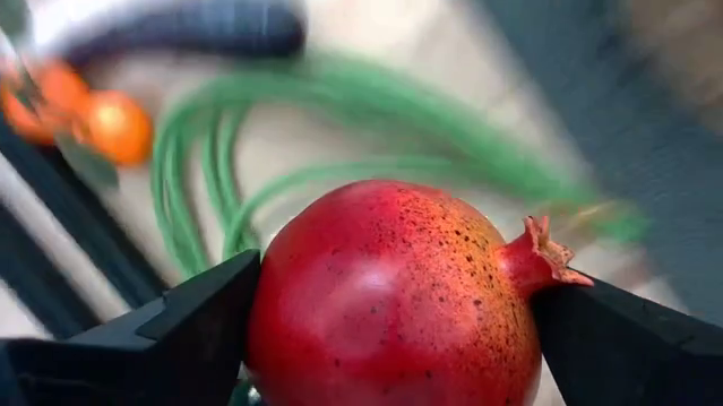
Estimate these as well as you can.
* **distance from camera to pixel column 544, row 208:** 26 cm
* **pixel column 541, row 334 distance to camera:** 9 cm
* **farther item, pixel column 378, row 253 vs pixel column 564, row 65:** pixel column 564, row 65
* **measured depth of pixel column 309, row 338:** 8 cm
